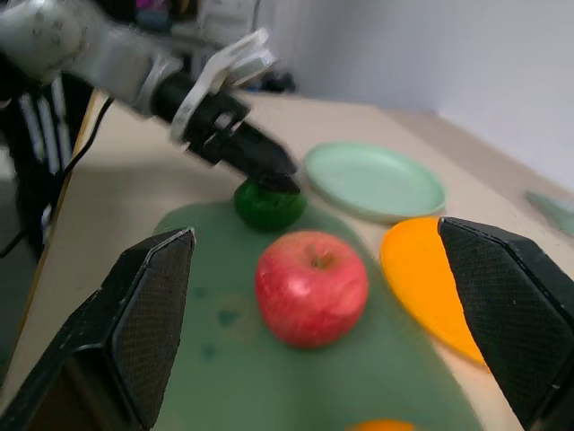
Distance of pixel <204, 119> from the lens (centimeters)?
29.2 cm.

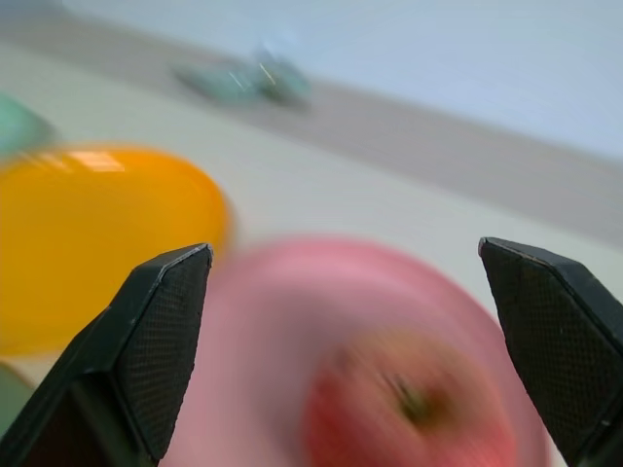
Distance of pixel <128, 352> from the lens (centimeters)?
6.0 cm.

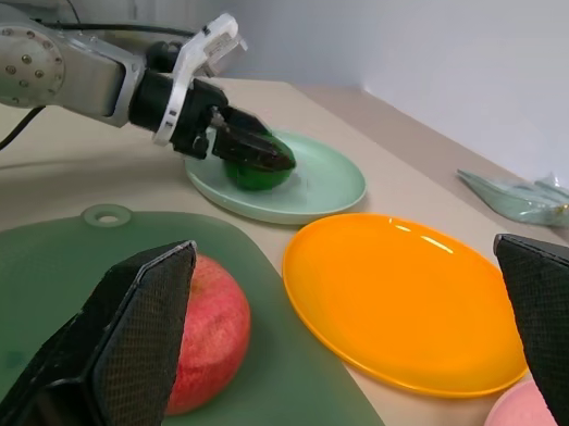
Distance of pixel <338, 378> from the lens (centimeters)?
25.7 cm.

